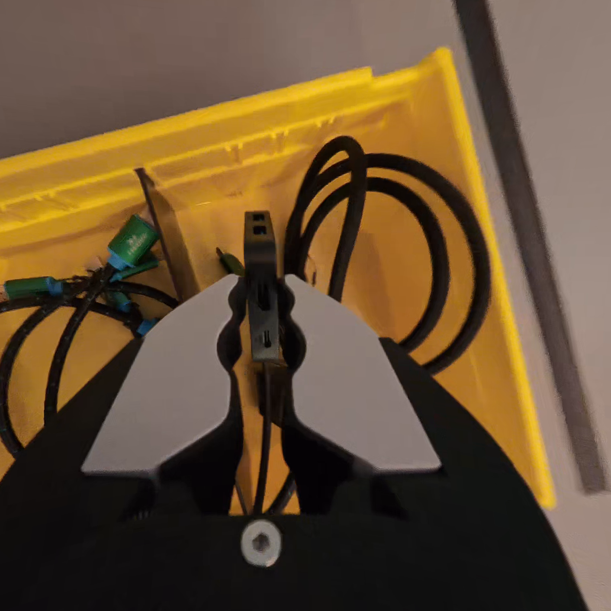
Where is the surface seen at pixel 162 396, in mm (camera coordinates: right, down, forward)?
(-33, 20, 76)

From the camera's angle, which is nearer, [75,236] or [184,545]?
[184,545]

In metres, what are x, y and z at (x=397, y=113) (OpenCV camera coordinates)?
(0.046, -0.100, 0.188)

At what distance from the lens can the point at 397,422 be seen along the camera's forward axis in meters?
0.076

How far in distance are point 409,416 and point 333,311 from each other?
40mm

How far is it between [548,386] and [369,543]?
0.301m

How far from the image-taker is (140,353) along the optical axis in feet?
0.283

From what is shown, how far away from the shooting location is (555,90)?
27.6 centimetres

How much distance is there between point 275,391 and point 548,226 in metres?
0.237

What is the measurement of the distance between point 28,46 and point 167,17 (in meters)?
0.093

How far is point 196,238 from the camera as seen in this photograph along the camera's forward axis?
0.767 feet

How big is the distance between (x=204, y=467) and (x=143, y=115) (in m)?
0.243

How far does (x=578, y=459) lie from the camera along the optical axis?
30.4 centimetres

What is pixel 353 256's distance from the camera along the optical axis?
256 millimetres

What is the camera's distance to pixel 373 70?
25.1cm

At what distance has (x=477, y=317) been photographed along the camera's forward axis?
6.53 inches

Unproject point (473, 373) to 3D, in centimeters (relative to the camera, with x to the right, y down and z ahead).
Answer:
(8.7, 3.6, 19.8)

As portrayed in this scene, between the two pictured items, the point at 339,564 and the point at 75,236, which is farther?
the point at 75,236

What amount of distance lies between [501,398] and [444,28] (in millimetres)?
253

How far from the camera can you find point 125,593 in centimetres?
4.3
